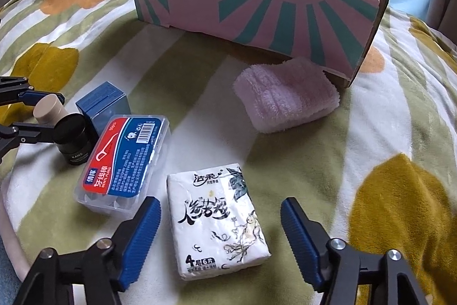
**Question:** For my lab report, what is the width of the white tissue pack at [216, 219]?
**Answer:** 4.5 cm

